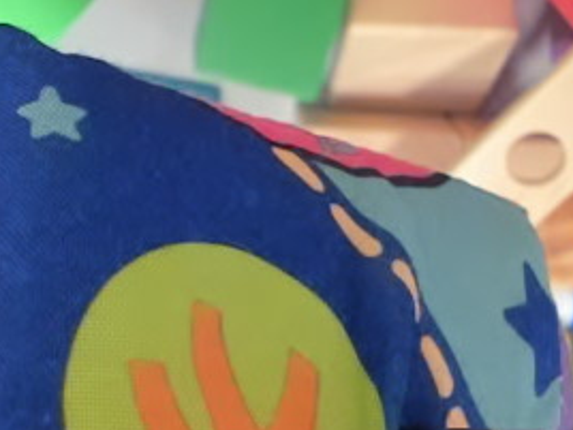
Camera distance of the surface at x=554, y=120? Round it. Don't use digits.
Twenty-six centimetres
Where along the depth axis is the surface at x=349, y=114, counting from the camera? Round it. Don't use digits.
Thirty-one centimetres
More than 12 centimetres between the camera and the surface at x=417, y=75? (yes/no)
Yes
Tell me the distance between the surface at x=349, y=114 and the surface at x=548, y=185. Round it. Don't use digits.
Six centimetres
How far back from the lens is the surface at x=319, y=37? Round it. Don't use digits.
Twenty-eight centimetres
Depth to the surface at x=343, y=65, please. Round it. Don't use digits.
Twenty-nine centimetres
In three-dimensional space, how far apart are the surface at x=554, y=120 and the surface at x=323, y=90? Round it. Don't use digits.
Seven centimetres
